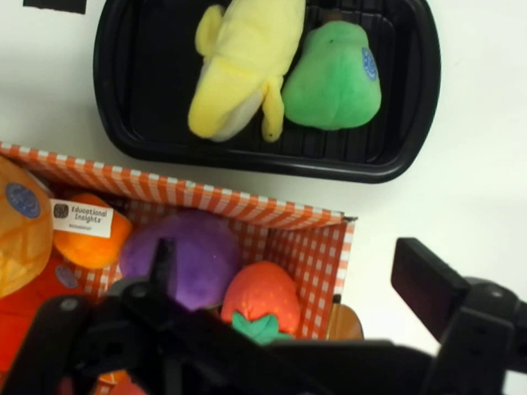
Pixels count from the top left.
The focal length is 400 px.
Q: The green pear plush located at x=331, y=95: how wide? Tell me briefly.
A: It measures about 2.4 in.
Q: Depth of the green pear plush located at x=331, y=95 from the viewer? Tell me briefly.
A: Roughly 10.6 in.
Q: The yellow banana plush located at x=248, y=39 — depth? Tell me briefly.
A: Estimated at 10.4 in.
